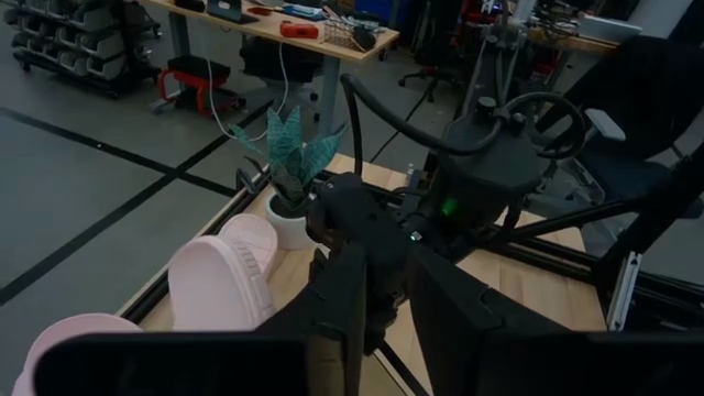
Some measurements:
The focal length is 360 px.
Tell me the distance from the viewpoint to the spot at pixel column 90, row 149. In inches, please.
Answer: Roughly 88 inches.
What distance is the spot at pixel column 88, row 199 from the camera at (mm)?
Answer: Roughly 1889 millimetres.
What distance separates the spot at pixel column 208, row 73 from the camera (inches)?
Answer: About 104 inches.
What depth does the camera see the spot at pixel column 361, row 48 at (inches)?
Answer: Approximately 79 inches.
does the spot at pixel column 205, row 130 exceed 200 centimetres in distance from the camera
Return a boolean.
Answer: True
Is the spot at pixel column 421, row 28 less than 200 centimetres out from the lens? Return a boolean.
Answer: False
